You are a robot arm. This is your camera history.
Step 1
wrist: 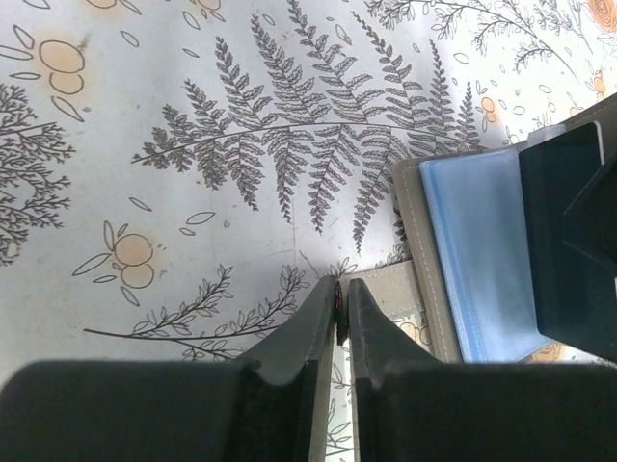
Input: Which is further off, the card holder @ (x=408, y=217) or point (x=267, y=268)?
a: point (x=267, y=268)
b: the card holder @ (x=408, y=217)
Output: b
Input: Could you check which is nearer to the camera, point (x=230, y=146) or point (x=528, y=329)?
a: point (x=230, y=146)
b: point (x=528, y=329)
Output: a
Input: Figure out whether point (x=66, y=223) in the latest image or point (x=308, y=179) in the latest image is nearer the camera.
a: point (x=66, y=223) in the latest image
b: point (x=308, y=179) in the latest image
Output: a
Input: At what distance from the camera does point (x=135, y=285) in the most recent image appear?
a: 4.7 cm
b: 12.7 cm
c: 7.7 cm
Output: b
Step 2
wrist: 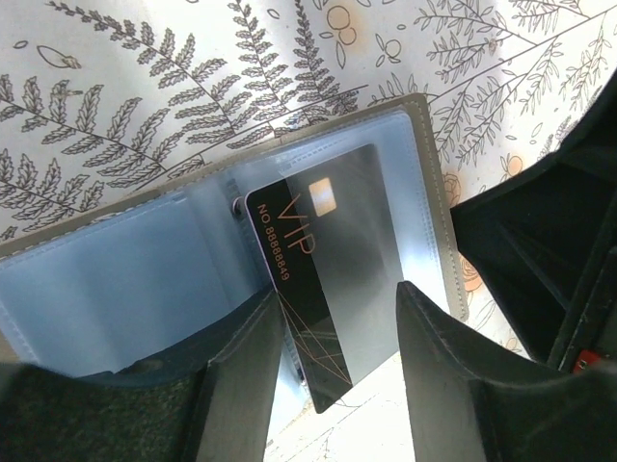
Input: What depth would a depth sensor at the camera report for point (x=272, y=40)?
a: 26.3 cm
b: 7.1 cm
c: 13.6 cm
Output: c
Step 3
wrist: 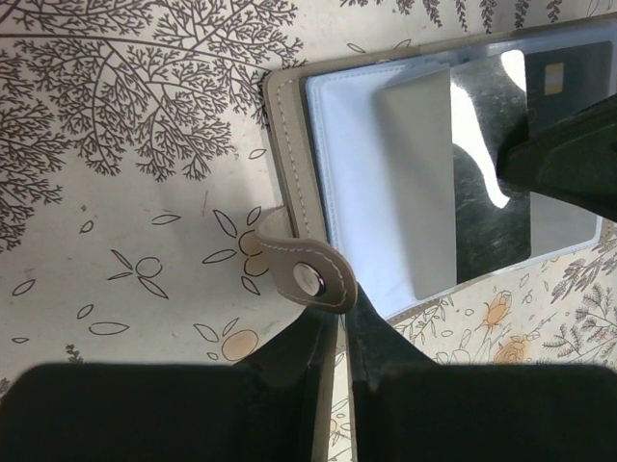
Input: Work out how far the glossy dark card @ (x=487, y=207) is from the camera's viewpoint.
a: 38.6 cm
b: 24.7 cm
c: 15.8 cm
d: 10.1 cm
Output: c
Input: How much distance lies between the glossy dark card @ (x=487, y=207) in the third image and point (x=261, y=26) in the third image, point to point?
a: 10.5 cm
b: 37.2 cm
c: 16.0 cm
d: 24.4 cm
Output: a
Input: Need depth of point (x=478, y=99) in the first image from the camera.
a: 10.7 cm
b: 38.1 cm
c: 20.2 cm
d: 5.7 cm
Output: c
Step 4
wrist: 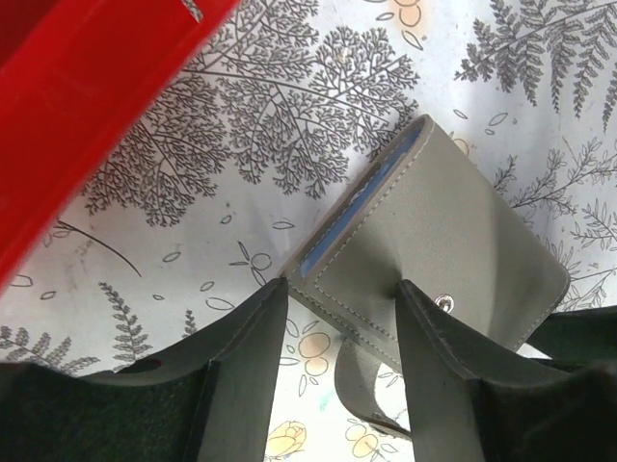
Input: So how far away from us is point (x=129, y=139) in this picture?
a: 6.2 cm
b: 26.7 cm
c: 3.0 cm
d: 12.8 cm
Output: d
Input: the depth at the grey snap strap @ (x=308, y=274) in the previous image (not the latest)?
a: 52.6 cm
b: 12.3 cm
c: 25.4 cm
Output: b
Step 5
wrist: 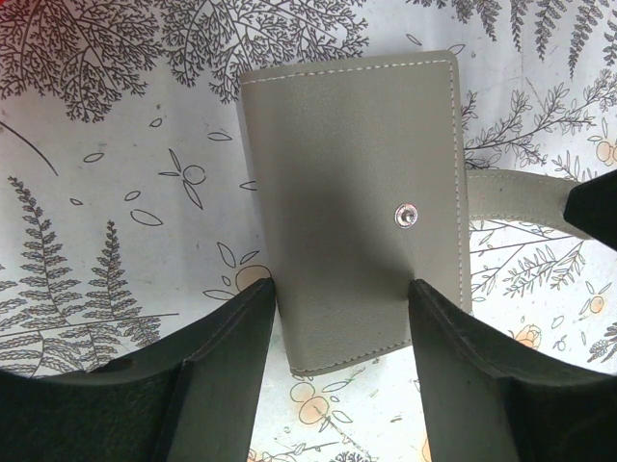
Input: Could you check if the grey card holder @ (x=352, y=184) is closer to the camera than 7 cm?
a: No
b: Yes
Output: a
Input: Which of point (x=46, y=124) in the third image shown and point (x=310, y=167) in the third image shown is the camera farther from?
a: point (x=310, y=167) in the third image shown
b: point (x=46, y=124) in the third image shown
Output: a
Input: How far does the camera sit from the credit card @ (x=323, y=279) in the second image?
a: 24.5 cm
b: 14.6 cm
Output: b
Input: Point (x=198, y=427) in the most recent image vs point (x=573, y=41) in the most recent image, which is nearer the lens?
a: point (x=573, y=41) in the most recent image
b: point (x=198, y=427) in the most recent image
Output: b
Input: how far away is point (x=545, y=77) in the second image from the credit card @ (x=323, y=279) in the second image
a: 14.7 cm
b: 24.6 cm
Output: a
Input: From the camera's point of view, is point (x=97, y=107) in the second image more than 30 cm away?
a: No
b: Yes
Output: a
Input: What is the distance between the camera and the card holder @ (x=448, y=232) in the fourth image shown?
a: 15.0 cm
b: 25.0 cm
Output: a
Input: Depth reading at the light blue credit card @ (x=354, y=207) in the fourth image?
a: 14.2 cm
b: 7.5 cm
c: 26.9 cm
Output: a
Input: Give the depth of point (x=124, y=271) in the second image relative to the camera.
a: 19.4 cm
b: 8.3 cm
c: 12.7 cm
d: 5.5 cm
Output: c
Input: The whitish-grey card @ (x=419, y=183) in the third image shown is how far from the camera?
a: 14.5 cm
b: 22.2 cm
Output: a
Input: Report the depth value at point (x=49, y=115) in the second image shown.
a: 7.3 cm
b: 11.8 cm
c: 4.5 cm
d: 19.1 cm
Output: b
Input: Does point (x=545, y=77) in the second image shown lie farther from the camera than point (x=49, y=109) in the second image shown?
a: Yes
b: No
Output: a
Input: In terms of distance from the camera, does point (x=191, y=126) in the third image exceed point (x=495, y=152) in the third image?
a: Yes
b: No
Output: b
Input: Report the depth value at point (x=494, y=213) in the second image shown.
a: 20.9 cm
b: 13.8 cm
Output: b
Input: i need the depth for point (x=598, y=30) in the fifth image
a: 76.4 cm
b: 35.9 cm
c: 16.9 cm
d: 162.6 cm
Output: c
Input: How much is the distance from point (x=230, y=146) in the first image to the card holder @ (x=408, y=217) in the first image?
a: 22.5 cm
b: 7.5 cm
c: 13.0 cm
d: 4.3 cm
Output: b
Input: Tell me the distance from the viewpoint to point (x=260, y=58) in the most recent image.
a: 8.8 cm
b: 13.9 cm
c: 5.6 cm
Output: b
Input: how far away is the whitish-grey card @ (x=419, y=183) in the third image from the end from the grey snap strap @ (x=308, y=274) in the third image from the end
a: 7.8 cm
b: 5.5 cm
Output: b
